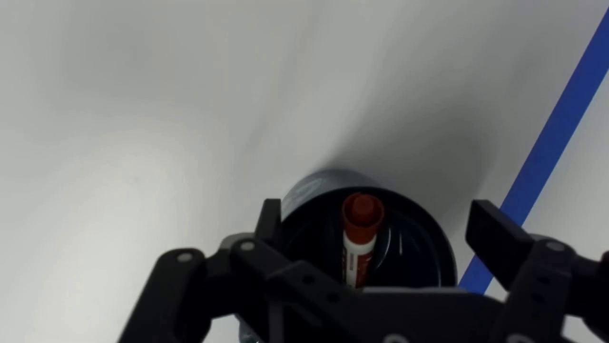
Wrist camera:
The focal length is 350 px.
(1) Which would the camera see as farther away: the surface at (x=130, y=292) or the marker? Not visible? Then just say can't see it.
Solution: The surface at (x=130, y=292).
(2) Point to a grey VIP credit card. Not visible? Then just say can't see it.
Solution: can't see it
